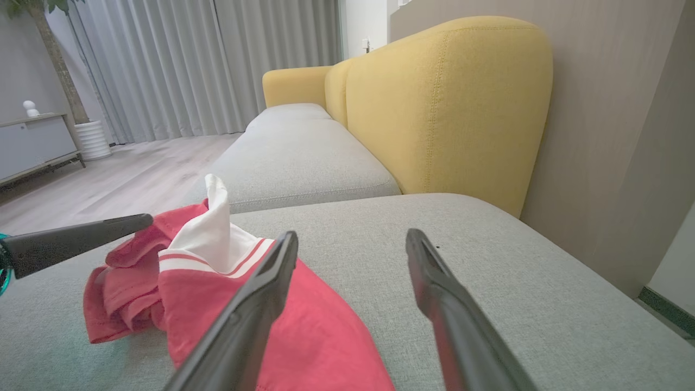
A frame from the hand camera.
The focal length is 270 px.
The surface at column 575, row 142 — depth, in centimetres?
It's 54.3cm away.
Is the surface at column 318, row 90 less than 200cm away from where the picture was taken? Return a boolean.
False
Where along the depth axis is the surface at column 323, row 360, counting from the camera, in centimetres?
Depth: 20.1cm.
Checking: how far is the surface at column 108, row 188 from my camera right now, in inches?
It's roughly 70.7in from the lens.
